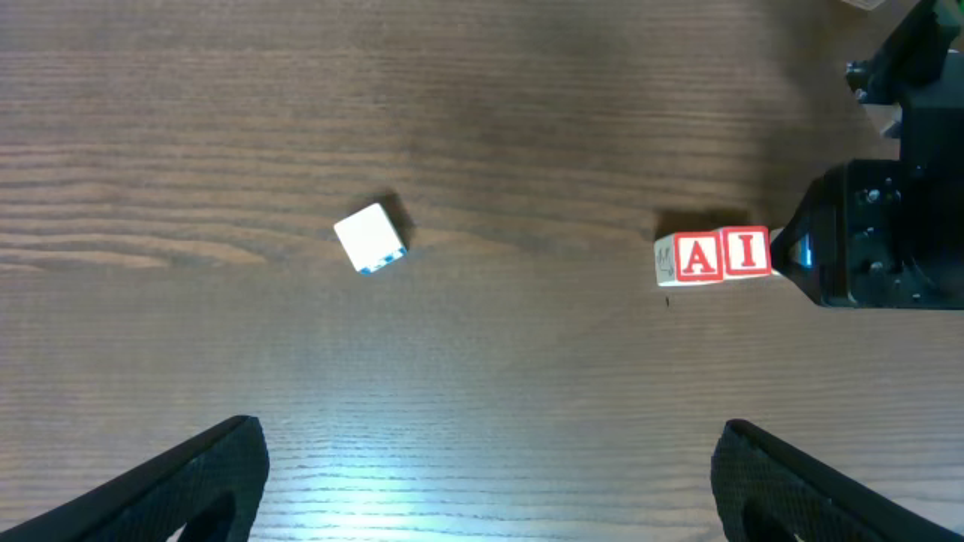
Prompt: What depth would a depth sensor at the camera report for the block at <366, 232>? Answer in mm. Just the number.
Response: 282

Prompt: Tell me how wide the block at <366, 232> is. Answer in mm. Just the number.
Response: 29

